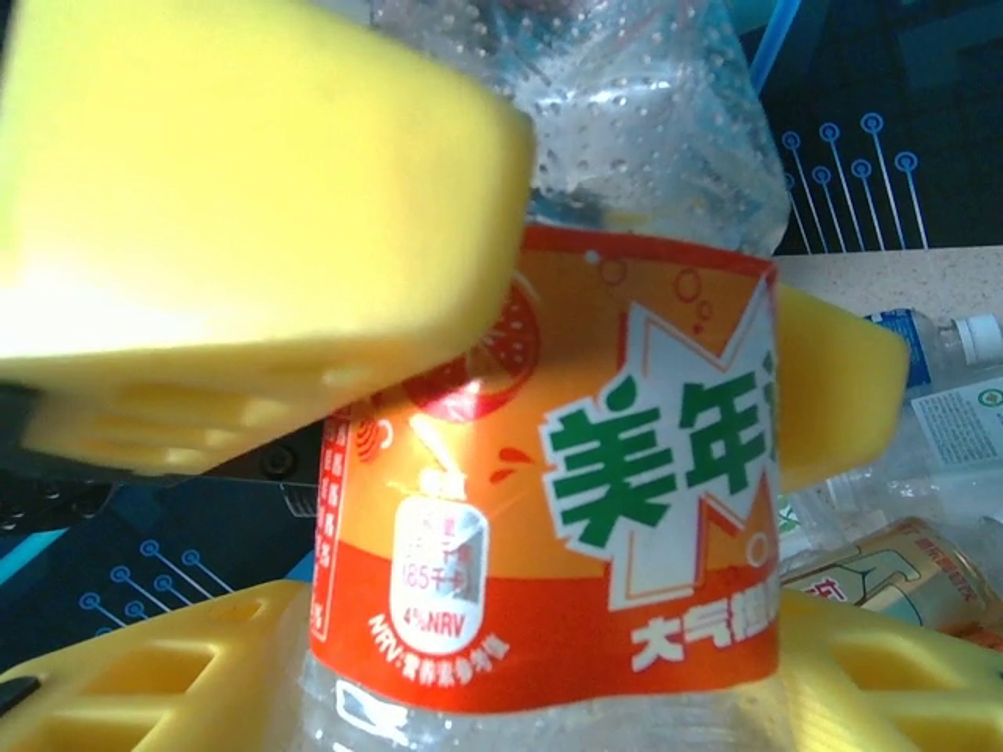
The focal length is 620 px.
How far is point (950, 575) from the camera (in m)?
0.27
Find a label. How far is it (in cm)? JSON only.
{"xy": [552, 531], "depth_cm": 5.3}
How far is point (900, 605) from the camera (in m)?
0.27
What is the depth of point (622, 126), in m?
0.06
